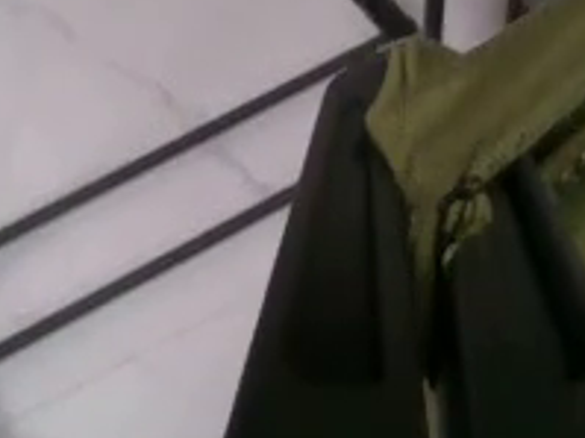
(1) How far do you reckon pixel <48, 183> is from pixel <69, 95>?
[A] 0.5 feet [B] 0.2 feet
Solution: A
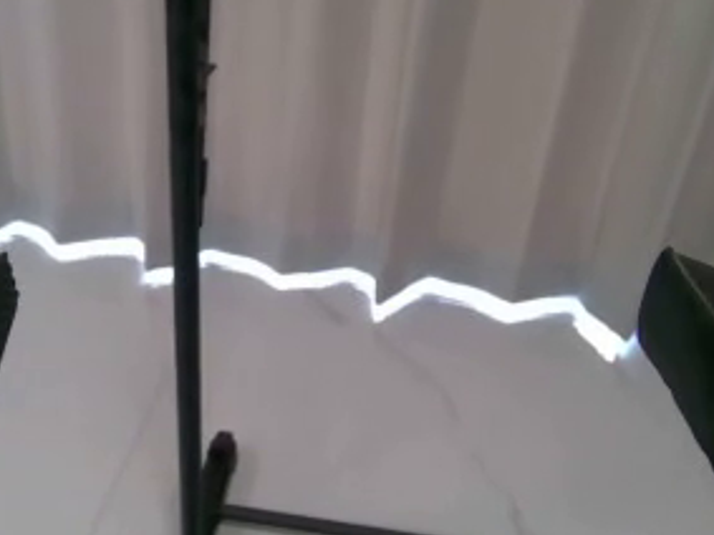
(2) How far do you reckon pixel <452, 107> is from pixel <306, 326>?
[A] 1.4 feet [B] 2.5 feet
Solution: A
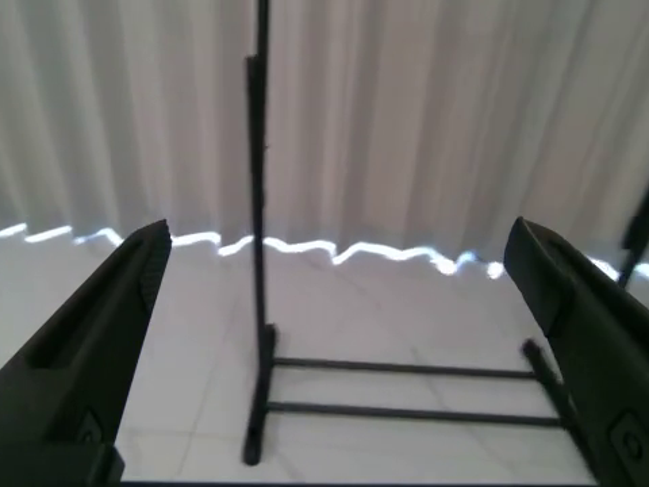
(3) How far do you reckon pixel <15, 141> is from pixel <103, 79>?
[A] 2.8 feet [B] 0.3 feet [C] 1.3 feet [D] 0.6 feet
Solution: C
